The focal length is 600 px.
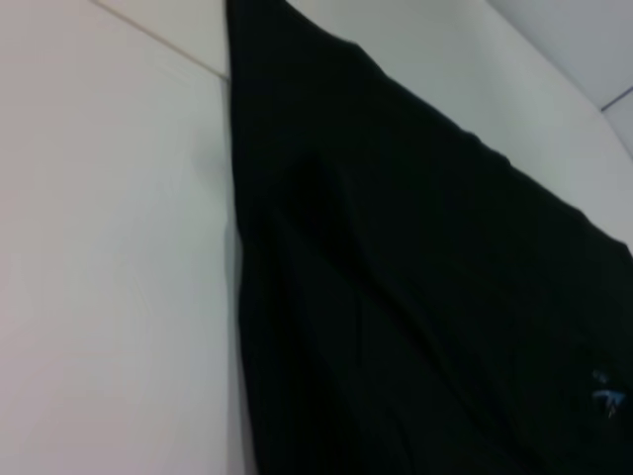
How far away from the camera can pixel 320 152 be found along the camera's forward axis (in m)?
0.330

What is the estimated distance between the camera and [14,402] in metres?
0.157

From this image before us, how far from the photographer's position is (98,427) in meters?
0.168

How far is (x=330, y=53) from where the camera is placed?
0.414 meters

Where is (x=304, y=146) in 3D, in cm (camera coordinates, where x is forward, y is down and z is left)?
(32.3, -5.1, 0.3)

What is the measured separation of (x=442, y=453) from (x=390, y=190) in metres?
0.167

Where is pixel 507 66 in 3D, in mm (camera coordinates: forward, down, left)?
(780, -224, -254)

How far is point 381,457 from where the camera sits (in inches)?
8.87

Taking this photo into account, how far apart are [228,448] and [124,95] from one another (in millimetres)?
149

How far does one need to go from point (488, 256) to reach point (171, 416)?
282mm

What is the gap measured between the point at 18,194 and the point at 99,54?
0.090 m

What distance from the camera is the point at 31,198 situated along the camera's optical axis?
19.5 cm

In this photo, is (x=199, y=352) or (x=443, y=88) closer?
(x=199, y=352)

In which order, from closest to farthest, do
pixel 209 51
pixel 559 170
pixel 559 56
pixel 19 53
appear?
pixel 19 53 < pixel 209 51 < pixel 559 170 < pixel 559 56

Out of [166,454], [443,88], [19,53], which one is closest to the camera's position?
[166,454]

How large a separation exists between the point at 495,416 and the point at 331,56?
0.828 ft

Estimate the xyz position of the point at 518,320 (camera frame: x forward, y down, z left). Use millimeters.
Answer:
(385, 50, -133)

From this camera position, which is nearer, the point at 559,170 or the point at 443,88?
the point at 443,88

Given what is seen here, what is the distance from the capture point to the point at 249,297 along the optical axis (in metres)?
0.234

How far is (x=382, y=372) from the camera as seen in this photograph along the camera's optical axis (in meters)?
0.260

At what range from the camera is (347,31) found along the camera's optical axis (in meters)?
0.469

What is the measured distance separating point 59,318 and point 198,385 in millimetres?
48

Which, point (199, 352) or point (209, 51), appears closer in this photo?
point (199, 352)
